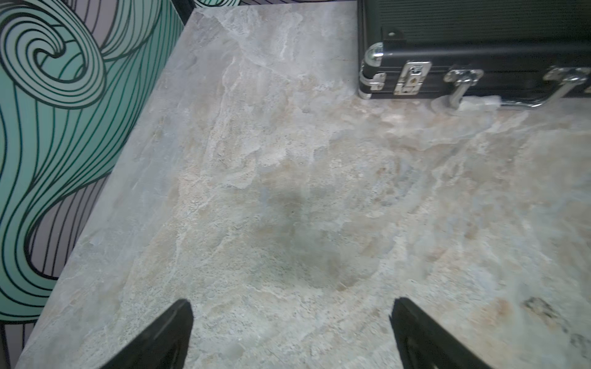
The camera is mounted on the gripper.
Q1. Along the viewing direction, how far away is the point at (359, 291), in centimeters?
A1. 19.3 centimeters, roughly.

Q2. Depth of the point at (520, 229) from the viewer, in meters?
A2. The camera is 0.199 meters from the point at (520, 229).

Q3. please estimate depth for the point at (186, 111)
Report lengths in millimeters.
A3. 309 millimeters.

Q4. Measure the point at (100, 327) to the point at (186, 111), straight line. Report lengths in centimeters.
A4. Just about 26.4 centimeters.

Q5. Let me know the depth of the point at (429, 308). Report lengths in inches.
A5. Approximately 7.2 inches.

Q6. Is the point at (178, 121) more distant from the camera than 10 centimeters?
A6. Yes

